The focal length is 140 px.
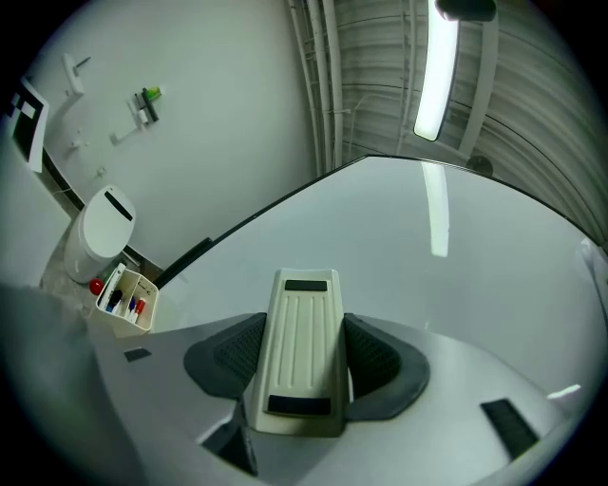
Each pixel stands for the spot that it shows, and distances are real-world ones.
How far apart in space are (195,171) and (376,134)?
1999 mm

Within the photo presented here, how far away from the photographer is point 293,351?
7.5 cm

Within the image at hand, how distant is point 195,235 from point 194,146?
3.252 ft

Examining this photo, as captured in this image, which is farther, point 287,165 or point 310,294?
point 287,165

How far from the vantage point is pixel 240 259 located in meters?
0.197

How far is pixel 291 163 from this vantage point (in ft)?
5.896

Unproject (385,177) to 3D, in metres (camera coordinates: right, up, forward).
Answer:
(0.176, 0.145, 0.272)

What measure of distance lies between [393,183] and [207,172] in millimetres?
1638

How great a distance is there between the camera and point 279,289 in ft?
0.328

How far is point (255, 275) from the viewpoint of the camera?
6.53 inches

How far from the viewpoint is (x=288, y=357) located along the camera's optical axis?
0.073 meters

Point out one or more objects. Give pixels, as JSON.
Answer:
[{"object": "ribbed ceiling", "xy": [370, 86]}, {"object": "tube light", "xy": [432, 81]}]

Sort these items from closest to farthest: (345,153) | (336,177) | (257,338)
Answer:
(257,338) → (336,177) → (345,153)

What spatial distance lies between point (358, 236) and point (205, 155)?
1.646 m

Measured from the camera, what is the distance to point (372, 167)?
33.5 cm

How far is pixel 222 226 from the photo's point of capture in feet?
5.514

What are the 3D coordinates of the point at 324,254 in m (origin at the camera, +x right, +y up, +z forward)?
(0.023, -0.013, 0.160)

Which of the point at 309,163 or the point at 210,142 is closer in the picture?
the point at 210,142
